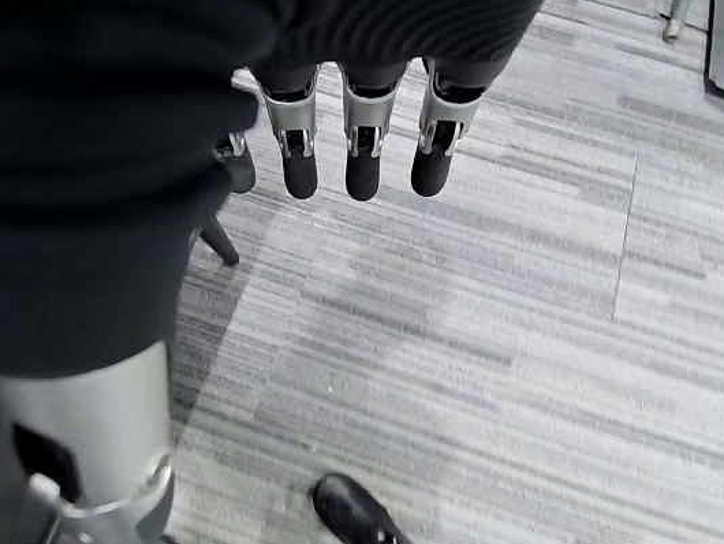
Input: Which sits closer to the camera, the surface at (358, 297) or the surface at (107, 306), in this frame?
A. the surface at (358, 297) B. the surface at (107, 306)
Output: B.
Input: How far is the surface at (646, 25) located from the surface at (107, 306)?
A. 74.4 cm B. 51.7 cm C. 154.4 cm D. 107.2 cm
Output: D.
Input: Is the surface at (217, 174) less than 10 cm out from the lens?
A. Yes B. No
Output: A.
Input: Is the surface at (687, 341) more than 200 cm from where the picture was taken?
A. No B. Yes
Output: A.
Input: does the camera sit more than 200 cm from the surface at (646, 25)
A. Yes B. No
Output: B.
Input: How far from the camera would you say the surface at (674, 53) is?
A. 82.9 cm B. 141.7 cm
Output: A.
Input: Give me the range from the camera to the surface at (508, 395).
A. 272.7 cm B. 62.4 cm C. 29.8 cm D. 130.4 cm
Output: B.
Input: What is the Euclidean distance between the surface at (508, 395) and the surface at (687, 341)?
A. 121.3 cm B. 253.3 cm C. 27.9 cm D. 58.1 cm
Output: C.
